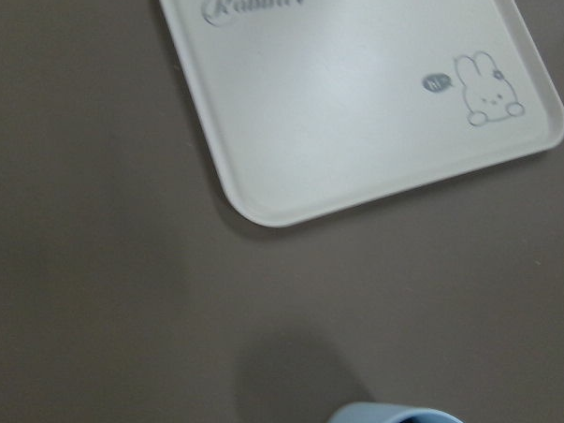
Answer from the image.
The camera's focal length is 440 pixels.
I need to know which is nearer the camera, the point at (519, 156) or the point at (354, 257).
the point at (354, 257)
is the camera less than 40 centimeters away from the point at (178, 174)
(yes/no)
yes
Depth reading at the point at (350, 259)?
29.7 centimeters
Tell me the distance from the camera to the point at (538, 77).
37.9 centimeters
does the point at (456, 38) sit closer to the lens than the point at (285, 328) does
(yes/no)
no
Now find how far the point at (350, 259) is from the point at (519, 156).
17.5 centimeters
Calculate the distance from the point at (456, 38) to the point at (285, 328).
27.7 centimeters
